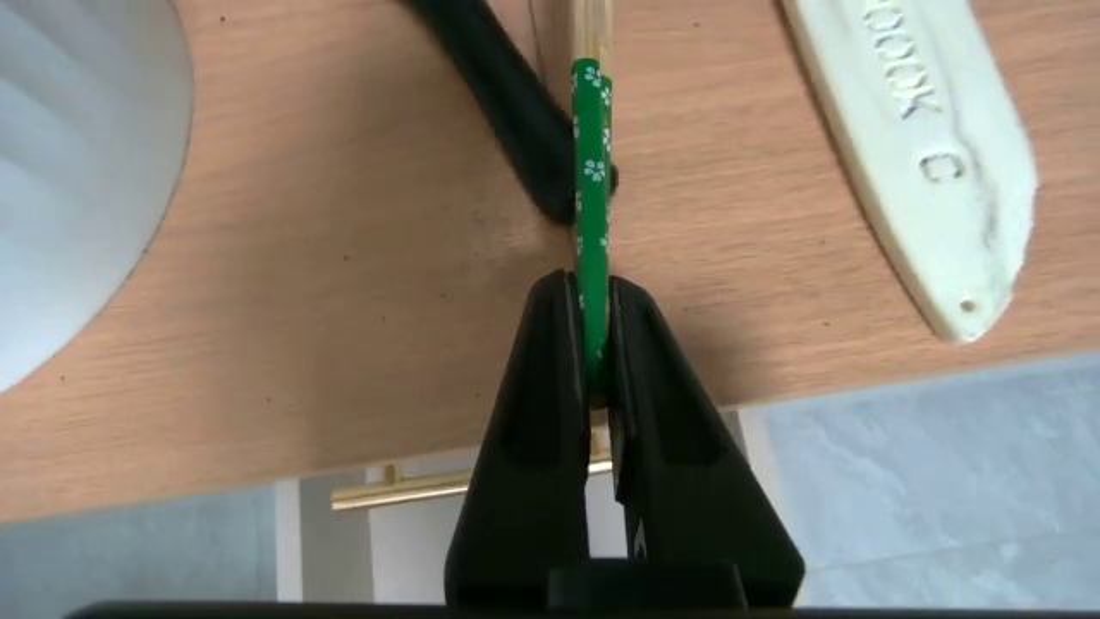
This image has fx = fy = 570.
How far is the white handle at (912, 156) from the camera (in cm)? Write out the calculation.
Real size ≈ 4.5 cm
Opposite edges: (851, 182), (1018, 112)
Size in pixels = √((1018 − 851)² + (182 − 112)²) = 181 px
Distance = focal length × real size / size in pixels = 570 × 4.5 / 181 = 14.2 cm
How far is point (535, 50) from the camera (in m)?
0.17
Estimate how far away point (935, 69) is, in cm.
14.7
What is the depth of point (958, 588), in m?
0.81
